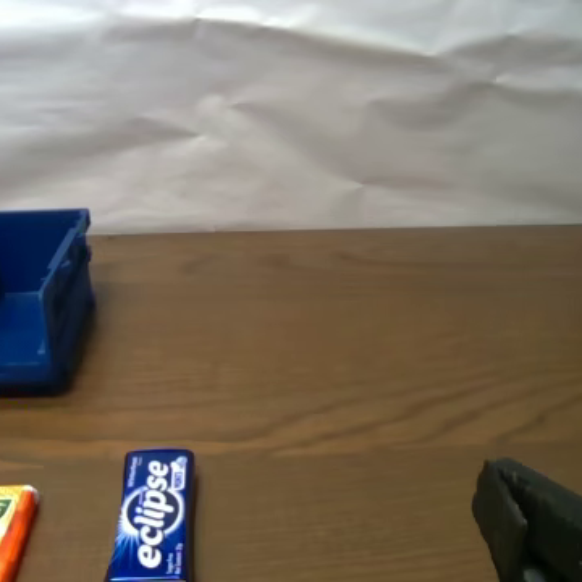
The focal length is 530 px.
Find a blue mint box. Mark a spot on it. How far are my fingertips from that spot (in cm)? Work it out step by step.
Where the fingertips would meet: at (236, 458), depth ≈ 9.9 cm
Blue mint box: at (157, 526), depth ≈ 25.6 cm
Ahead = object depth − fingertip depth = 25.6 − 9.9 = 15.7 cm
Right of the fingertips ≈ -3.8 cm
Down from the fingertips ≈ 8.1 cm
Distance = √(ahead² + right² + down²) = √(15.7² + (-3.8)² + 8.1²) = 18.1 cm
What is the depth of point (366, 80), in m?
0.534
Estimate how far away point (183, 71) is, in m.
0.516
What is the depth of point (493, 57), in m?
0.536
